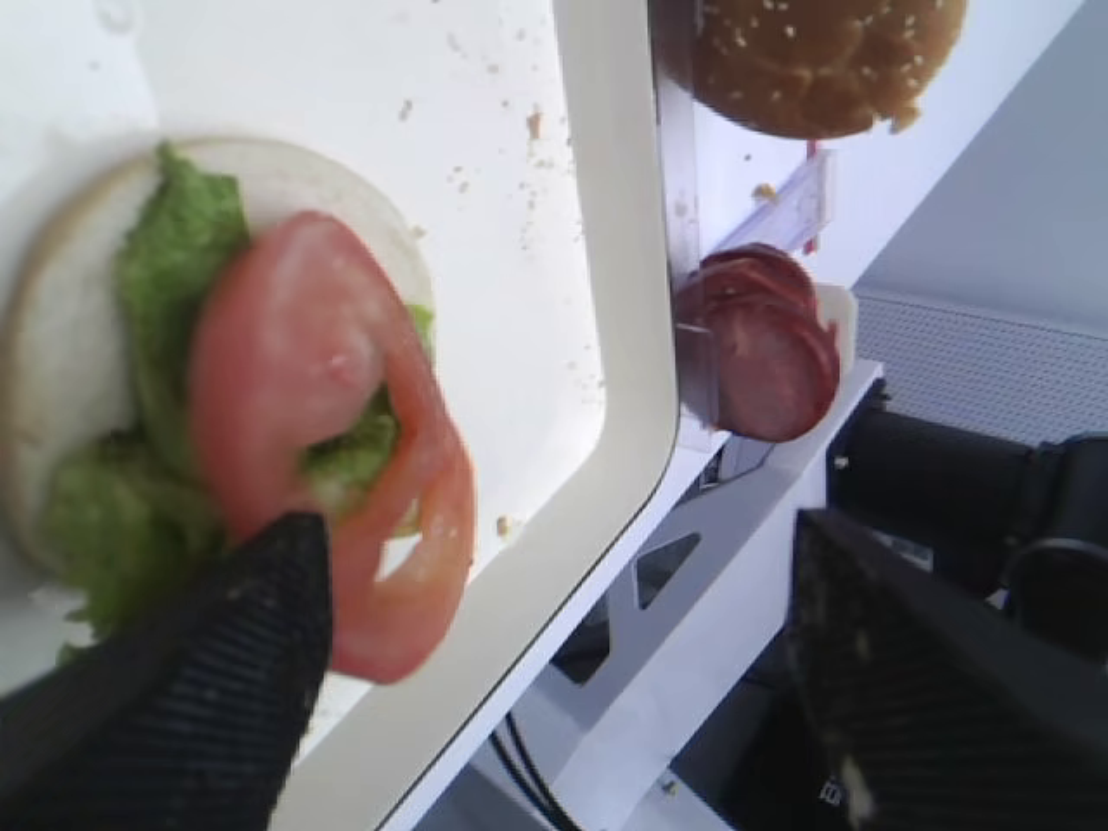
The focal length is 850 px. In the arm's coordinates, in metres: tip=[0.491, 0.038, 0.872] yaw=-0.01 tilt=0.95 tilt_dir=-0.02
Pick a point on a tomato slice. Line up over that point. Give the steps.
Tomato slice: at (314, 399)
Spot straight below the gripper: (330, 477)
Error right in the image ~ -0.002 m
Error up in the image ~ 0.016 m
Image right, in the arm's axes = (cos(yaw), sin(yaw)) = (cos(-0.01), sin(-0.01)) = (1.000, -0.010)
Image up, in the arm's axes = (-sin(yaw), cos(yaw)) = (0.010, 1.000)
Move = error right * image right + error up * image up = -0.002 * (1.000, -0.010) + 0.016 * (0.010, 1.000) = (-0.002, 0.016) m
Goal = tip + move = (0.491, 0.038) + (-0.002, 0.016) = (0.489, 0.054) m
Length of the move = sqrt((-0.002)**2 + 0.016**2) = 0.016 m
Lined up to begin with (within 0.02 m)? 0.016 < 0.02, so yes
